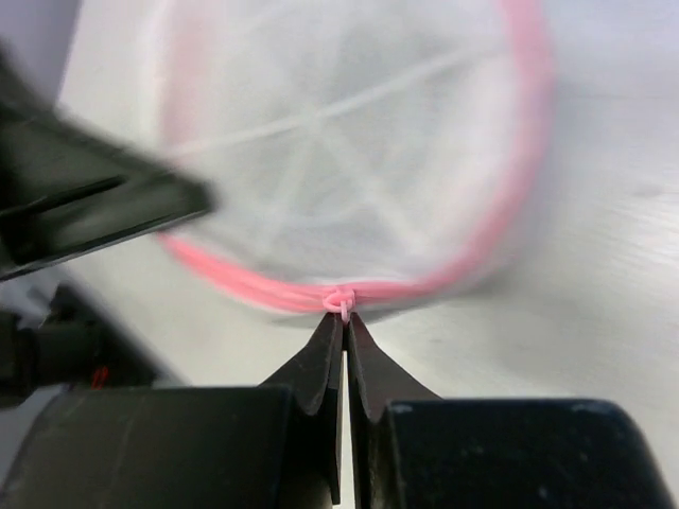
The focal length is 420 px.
> Can you tell how far point (330, 221) is from the camera, in millimeters?
Point (330, 221) sits about 309 millimetres away.
> How far off is point (495, 488) from whoever took this picture, in millimeters?
Close to 30 millimetres.
> Quick one: depth of point (290, 129), in millimeters?
Looks like 332 millimetres.
> Is the camera closer to point (381, 363) than to point (546, 206)? Write 1 for yes and 0 for no.
1
